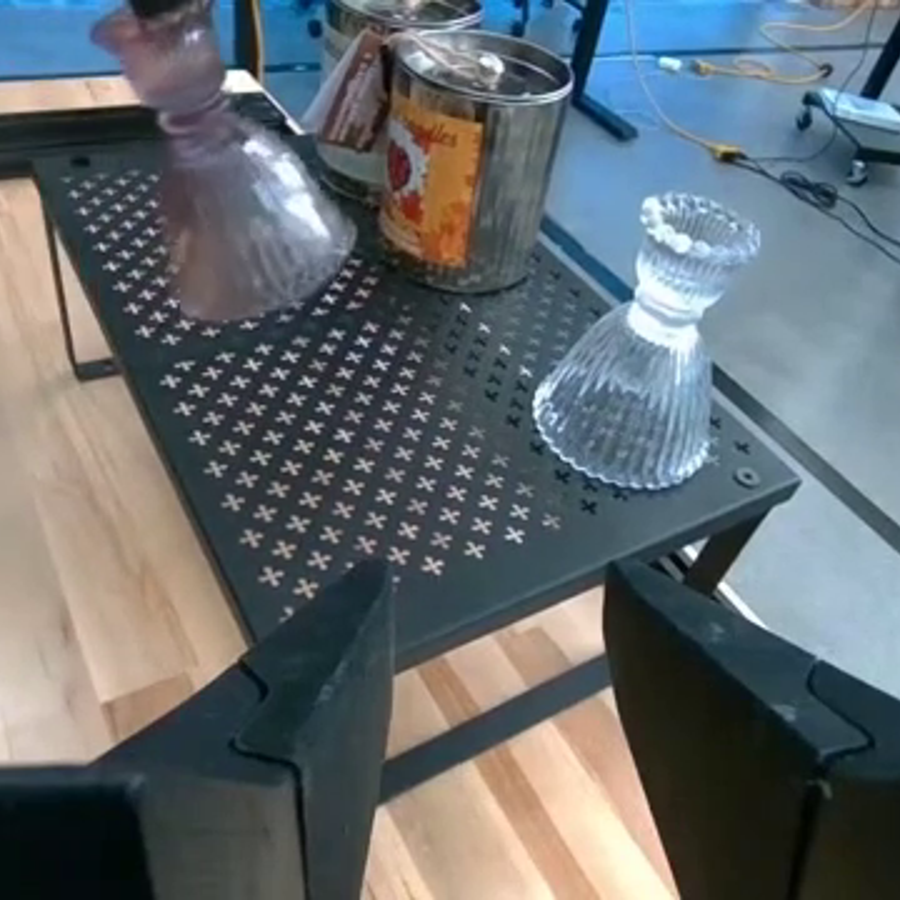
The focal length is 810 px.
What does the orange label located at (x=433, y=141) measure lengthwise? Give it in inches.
2.5in
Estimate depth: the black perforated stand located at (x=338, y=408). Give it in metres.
0.300m
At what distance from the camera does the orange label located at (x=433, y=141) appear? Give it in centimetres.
32.3cm
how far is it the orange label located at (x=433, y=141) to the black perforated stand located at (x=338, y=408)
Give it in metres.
0.116m
